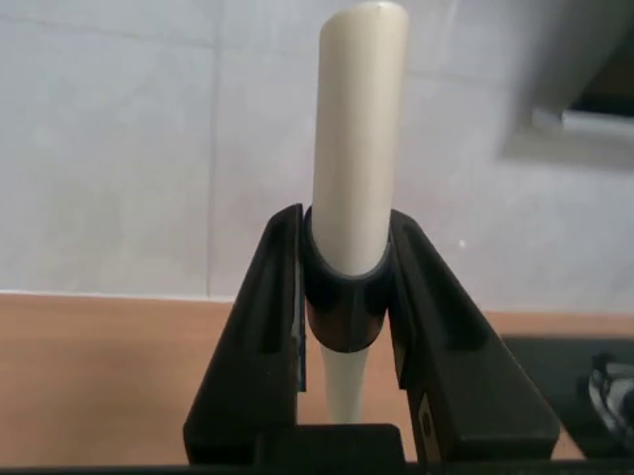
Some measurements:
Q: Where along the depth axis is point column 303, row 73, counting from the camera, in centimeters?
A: approx. 59.4 centimeters
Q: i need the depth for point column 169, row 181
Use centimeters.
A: approx. 64.8 centimeters
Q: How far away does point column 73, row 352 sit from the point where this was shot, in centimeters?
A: approx. 55.5 centimeters
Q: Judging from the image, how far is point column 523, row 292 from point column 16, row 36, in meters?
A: approx. 0.936 meters
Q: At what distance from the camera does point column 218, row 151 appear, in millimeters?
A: approx. 634 millimeters
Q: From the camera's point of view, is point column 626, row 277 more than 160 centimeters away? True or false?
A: false
